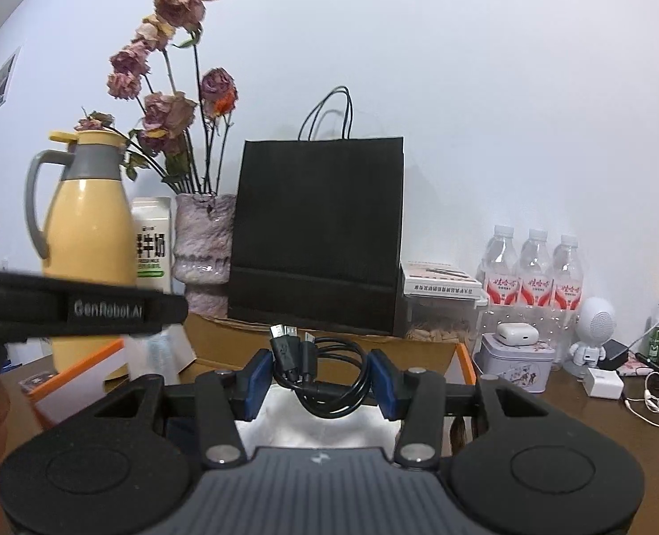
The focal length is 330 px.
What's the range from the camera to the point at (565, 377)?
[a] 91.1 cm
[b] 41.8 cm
b
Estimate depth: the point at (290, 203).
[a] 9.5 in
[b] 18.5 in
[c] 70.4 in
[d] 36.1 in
b
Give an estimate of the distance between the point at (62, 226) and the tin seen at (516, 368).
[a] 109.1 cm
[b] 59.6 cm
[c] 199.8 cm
b
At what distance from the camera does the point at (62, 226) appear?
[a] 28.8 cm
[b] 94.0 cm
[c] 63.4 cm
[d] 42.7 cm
a
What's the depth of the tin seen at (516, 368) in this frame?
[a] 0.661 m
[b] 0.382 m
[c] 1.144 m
b
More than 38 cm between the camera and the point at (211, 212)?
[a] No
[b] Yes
b
